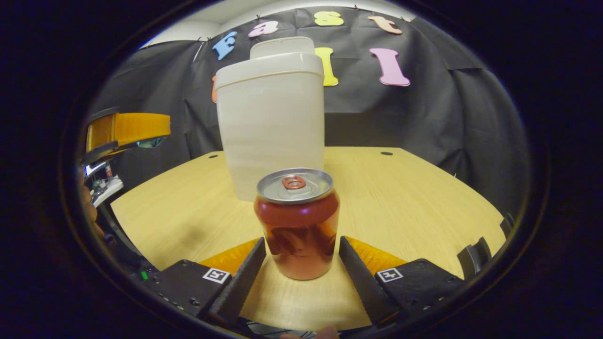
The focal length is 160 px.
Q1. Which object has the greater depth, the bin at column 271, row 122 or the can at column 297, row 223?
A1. bin

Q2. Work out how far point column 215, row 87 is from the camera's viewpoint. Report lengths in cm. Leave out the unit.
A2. 18.9

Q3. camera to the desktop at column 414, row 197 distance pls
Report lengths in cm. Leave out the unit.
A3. 23.9

